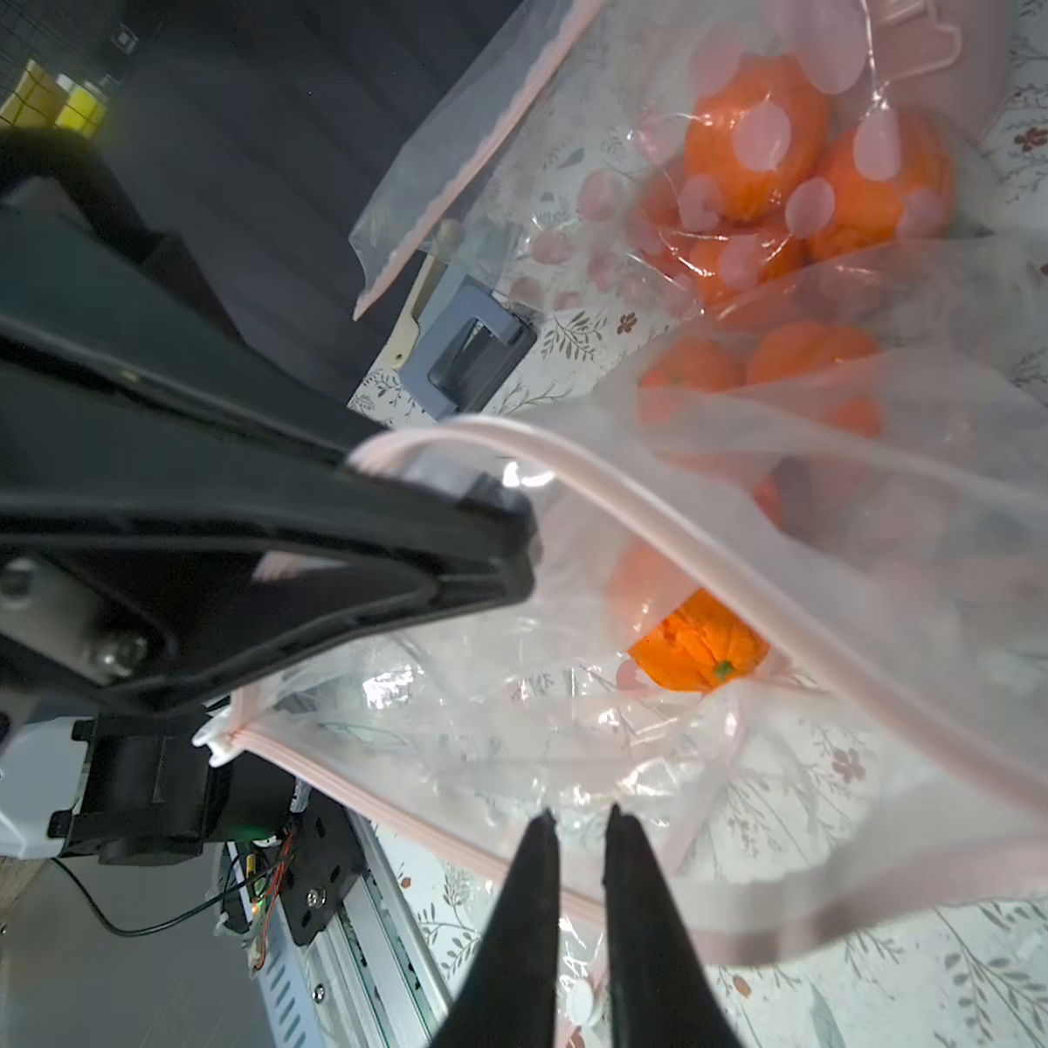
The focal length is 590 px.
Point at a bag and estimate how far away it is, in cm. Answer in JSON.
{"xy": [657, 150], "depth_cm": 31.4}
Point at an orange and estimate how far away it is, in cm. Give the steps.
Location: (774, 81)
Endpoints: (714, 93), (802, 179)
Apparent size = √((802 - 714)² + (179 - 93)²) = 123 px
Physical size ≈ 5.7 cm
Depth = focal length · physical size / apparent size = 590 · 5.7 / 123 = 27.3 cm
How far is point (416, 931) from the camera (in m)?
0.356
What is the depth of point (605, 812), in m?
0.307
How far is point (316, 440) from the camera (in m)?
0.076
